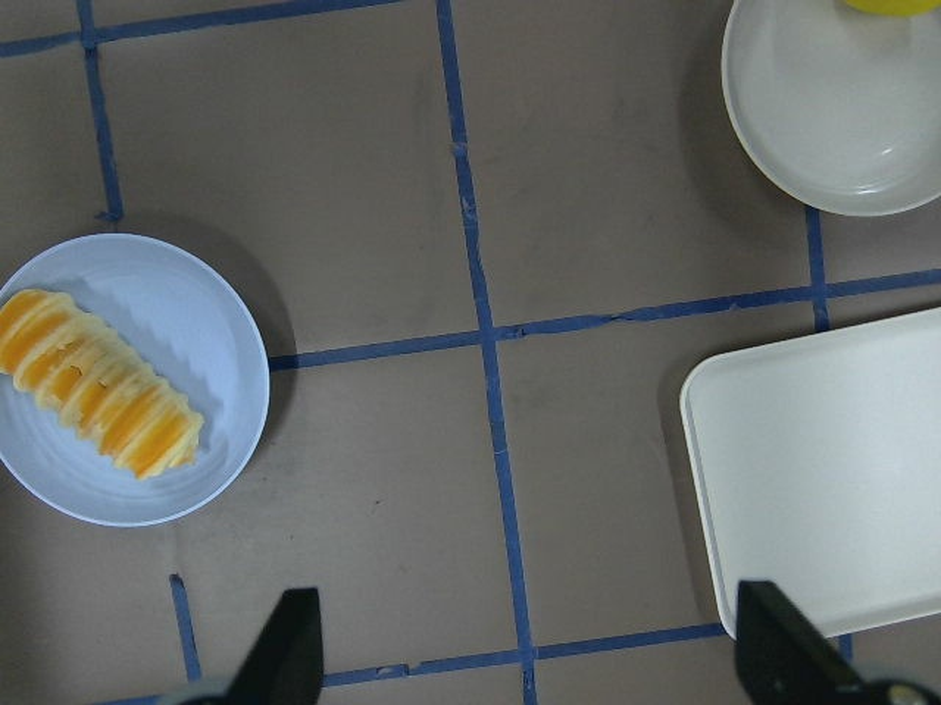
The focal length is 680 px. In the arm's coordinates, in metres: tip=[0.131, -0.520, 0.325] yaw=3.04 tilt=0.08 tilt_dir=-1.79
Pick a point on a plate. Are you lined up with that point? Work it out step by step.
Plate: at (158, 294)
Where the gripper would land: (488, 419)
Offset right in the image ≈ -0.229 m
Offset up in the image ≈ 0.095 m
Image right, in the arm's axes = (cos(yaw), sin(yaw)) = (cos(3.04), sin(3.04)) = (-0.995, 0.101)
Image up, in the arm's axes = (-sin(yaw), cos(yaw)) = (-0.101, -0.995)
Move = offset right × image right + offset up × image up = -0.229 × (-0.995, 0.101) + 0.095 × (-0.101, -0.995) = (0.218, -0.118) m
New position = tip + move = (0.131, -0.520) + (0.218, -0.118) = (0.349, -0.638) m
Distance to move = √(0.218² + (-0.118)²) = 0.248 m
Lined up (within 0.02 m)? 0.248 ≥ 0.02, so no
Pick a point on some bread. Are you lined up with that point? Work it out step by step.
Bread: at (63, 356)
Where the gripper would land: (488, 419)
Offset right in the image ≈ -0.274 m
Offset up in the image ≈ 0.054 m
Image right, in the arm's axes = (cos(yaw), sin(yaw)) = (cos(3.04), sin(3.04)) = (-0.995, 0.101)
Image up, in the arm's axes = (-sin(yaw), cos(yaw)) = (-0.101, -0.995)
Move = offset right × image right + offset up × image up = -0.274 × (-0.995, 0.101) + 0.054 × (-0.101, -0.995) = (0.267, -0.081) m
New position = tip + move = (0.131, -0.520) + (0.267, -0.081) = (0.398, -0.601) m
Distance to move = √(0.267² + (-0.081)²) = 0.279 m
Lined up (within 0.02 m)? 0.279 ≥ 0.02, so no
